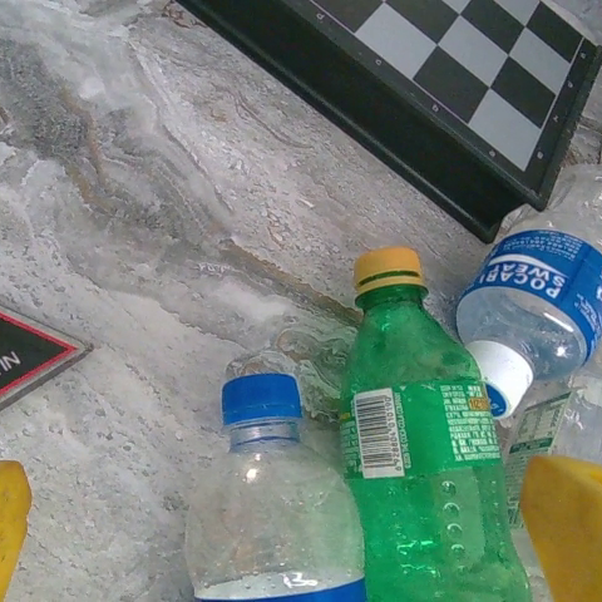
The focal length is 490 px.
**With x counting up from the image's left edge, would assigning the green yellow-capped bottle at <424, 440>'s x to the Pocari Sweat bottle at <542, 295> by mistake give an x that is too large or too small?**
too small

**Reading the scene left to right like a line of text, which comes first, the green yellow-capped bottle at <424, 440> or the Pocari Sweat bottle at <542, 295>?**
the green yellow-capped bottle

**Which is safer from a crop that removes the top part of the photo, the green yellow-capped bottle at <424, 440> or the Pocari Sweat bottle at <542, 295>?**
the green yellow-capped bottle

